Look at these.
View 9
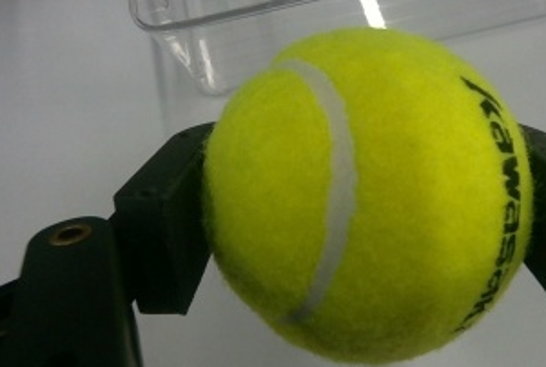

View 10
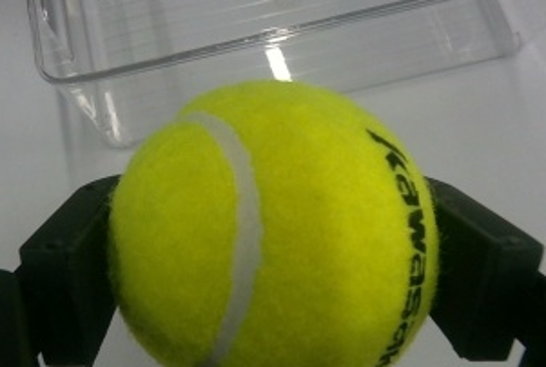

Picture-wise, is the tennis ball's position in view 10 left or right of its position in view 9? Left
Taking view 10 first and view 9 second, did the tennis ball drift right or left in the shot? Right
